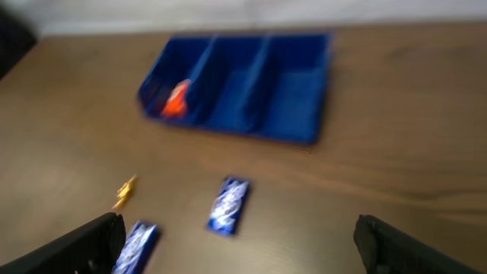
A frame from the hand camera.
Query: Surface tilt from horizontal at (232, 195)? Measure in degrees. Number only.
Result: 1
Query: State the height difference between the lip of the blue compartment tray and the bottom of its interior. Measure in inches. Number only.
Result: 3
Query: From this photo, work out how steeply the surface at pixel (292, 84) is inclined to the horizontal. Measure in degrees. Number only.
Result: 1
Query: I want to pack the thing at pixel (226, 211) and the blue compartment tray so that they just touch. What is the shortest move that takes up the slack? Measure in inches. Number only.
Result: 3
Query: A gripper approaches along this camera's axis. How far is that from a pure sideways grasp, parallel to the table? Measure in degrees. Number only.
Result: 55
